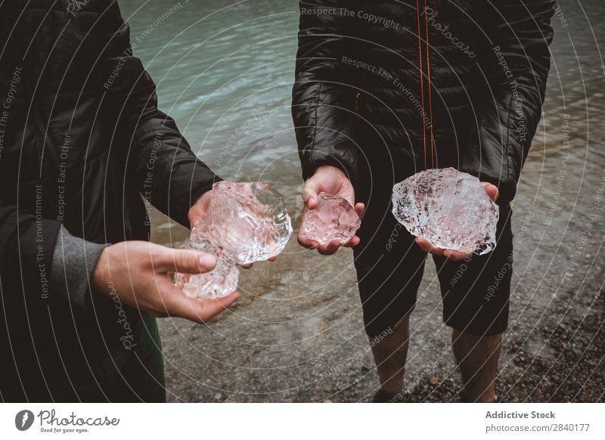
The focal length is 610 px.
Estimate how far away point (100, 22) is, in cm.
106.8
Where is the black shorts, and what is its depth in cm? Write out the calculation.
Position in the image: (407, 267)
Endpoints: (355, 255), (508, 297)
Size in pixels = sqrt((508 - 355)^2 + (297 - 255)^2) = 159 px
Physical size ≈ 34.2 cm
Depth = focal length * physical size / size in pixels = 610 * 34.2 / 159 = 131.2 cm
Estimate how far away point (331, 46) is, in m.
1.258
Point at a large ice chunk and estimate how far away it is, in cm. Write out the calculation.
Position in the image: (447, 210)
Endpoints: (393, 187), (495, 231)
Size in pixels = sqrt((495 - 393)^2 + (231 - 187)^2) = 111 px
Physical size ≈ 22.2 cm
Depth = focal length * physical size / size in pixels = 610 * 22.2 / 111 = 122.0 cm
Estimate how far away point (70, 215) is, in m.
1.053
